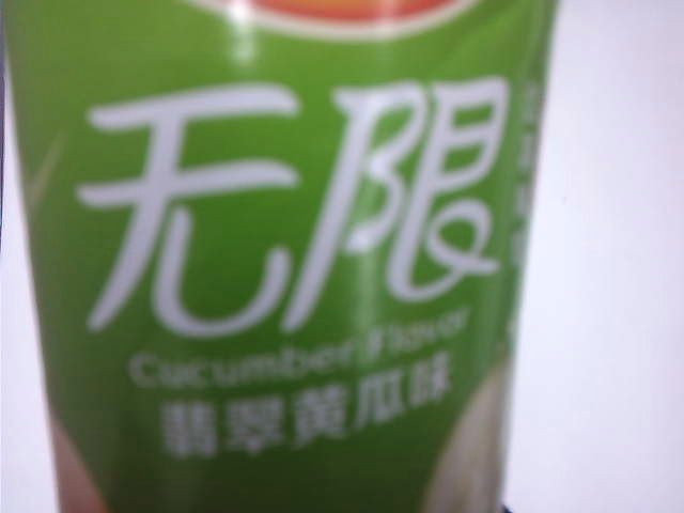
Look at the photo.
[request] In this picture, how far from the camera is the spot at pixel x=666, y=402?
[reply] roughly 10.2 inches
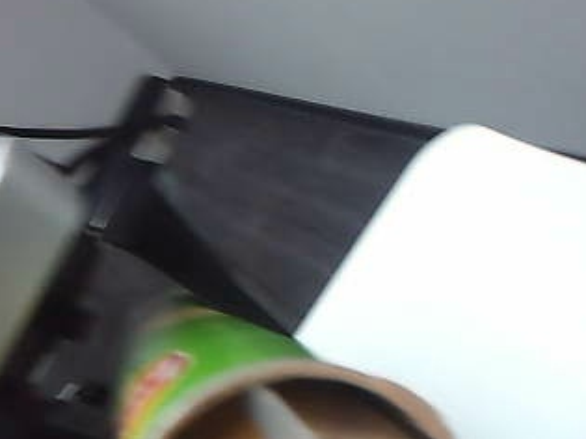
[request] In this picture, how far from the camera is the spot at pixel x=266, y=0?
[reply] roughly 68.1 inches
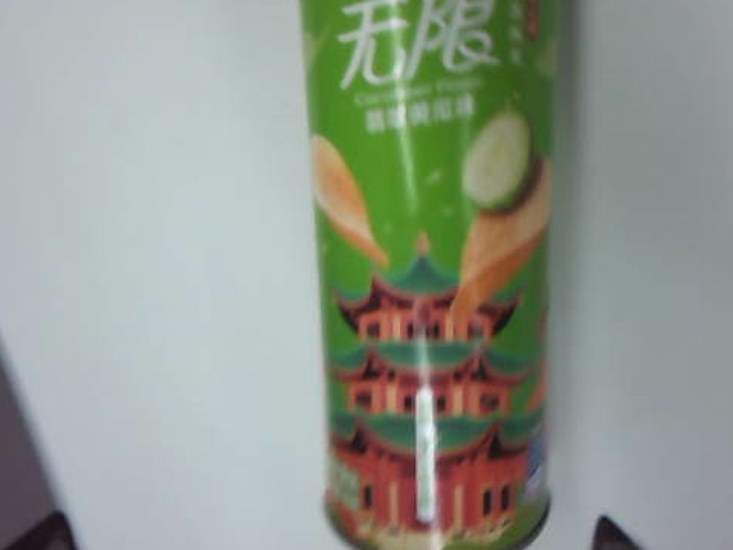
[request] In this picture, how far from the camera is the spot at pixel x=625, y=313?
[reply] roughly 8.4 inches
